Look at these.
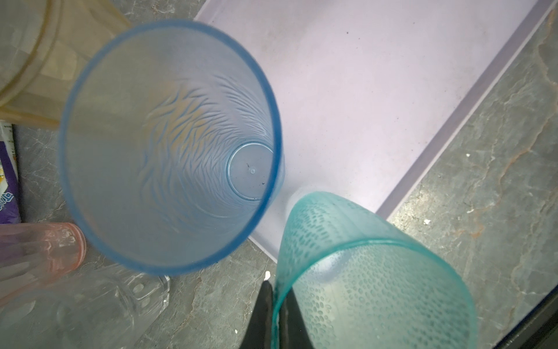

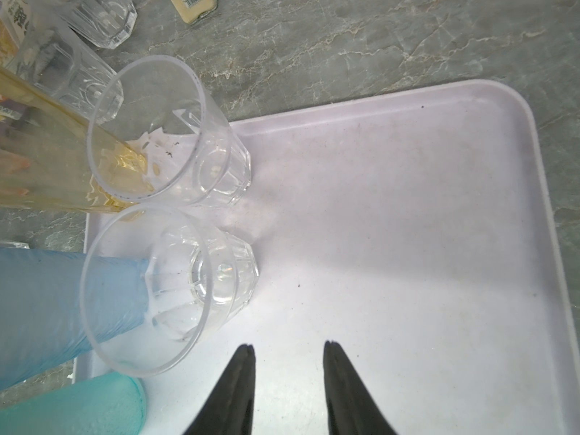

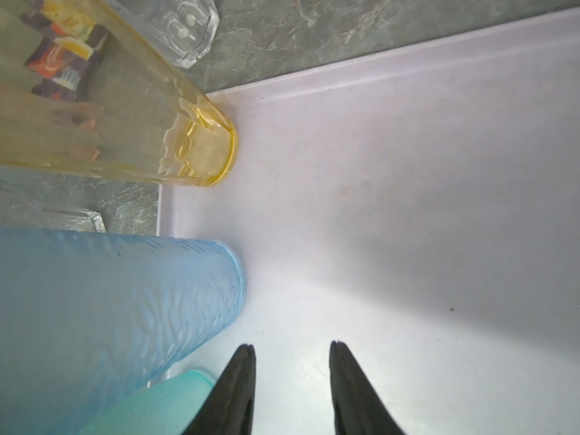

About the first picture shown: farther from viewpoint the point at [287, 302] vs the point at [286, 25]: the point at [286, 25]
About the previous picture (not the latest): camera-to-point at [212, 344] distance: 20.9 centimeters
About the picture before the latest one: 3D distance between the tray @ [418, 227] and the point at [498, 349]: 8.7 centimeters
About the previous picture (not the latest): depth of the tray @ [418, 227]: 18.2 centimeters
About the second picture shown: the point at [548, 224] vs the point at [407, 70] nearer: the point at [548, 224]
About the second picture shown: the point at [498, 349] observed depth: 16.1 centimeters
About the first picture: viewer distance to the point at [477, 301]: 18.2 centimeters
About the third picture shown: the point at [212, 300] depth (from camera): 14.8 centimeters
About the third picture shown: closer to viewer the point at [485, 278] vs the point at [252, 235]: the point at [485, 278]
